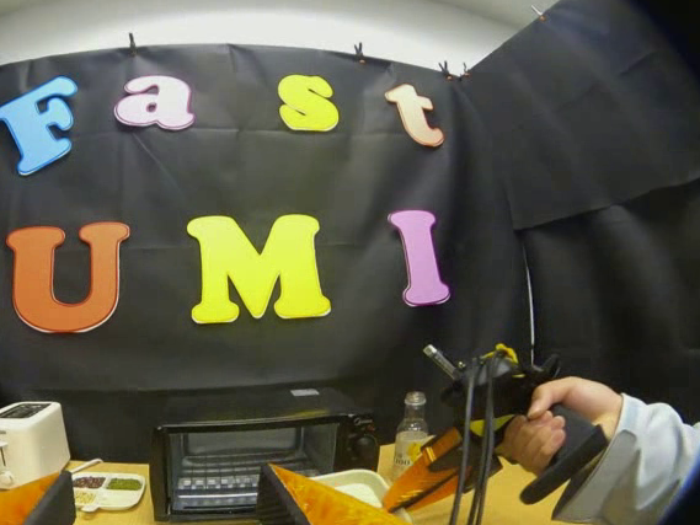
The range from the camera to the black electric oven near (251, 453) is 64.0 centimeters.
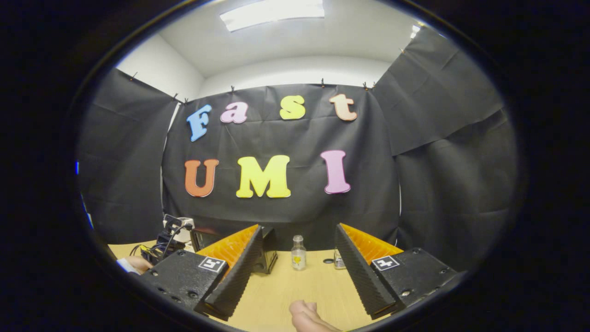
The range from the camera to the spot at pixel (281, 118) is 100.5 centimeters.
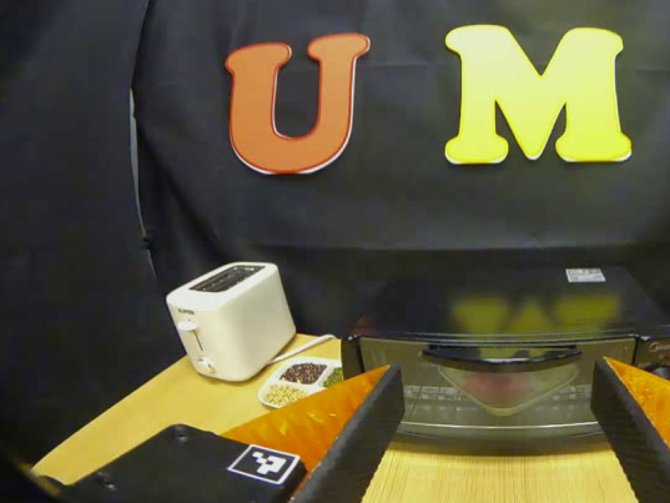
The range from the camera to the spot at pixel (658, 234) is 51.5 centimeters.
